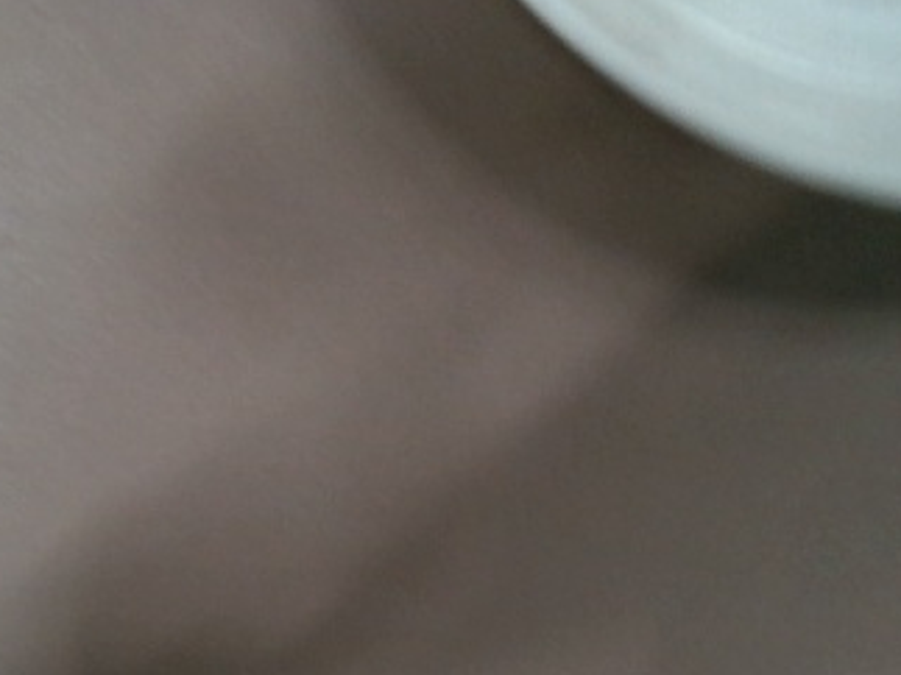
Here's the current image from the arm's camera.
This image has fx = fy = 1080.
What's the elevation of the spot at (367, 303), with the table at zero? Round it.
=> It's 0.00m up.
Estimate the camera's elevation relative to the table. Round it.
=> It's 0.17m up.
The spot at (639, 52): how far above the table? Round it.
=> Its height is 0.03m.
